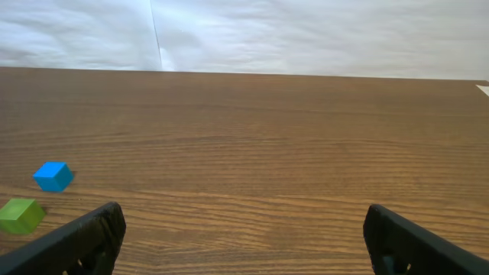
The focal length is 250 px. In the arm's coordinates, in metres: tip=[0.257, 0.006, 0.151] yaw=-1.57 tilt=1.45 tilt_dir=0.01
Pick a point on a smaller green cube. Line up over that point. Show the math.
Smaller green cube: pixel (23, 214)
Going straight down, the gripper lands: below the picture
Gap right in the picture ≈ -0.231 m
Gap up in the picture ≈ 0.097 m
Picture right, in the arm's axes = (cos(yaw), sin(yaw)) = (cos(-1.57), sin(-1.57)) = (0.001, -1.000)
Picture up, in the arm's axes = (-sin(yaw), cos(yaw)) = (1.000, 0.001)
Move = gap right · picture right + gap up · picture up = -0.231 · (0.001, -1.000) + 0.097 · (1.000, 0.001) = (0.097, 0.231) m
Goal = tip + move = (0.257, 0.006) + (0.097, 0.231) = (0.354, 0.237) m
Distance to move = √(0.097² + 0.231²) = 0.251 m
Lined up to begin with (within 0.02 m)? 0.251 ≥ 0.02, so no
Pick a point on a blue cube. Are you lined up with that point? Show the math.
Blue cube: pixel (53, 176)
Going straight down, the gripper lands: below the picture
Gap right in the picture ≈ -0.233 m
Gap up in the picture ≈ 0.152 m
Picture right, in the arm's axes = (cos(yaw), sin(yaw)) = (cos(-1.57), sin(-1.57)) = (0.001, -1.000)
Picture up, in the arm's axes = (-sin(yaw), cos(yaw)) = (1.000, 0.001)
Move = gap right · picture right + gap up · picture up = -0.233 · (0.001, -1.000) + 0.152 · (1.000, 0.001) = (0.152, 0.233) m
Goal = tip + move = (0.257, 0.006) + (0.152, 0.233) = (0.409, 0.239) m
Distance to move = √(0.152² + 0.233²) = 0.278 m
Lined up (within 0.02 m)? 0.278 ≥ 0.02, so no
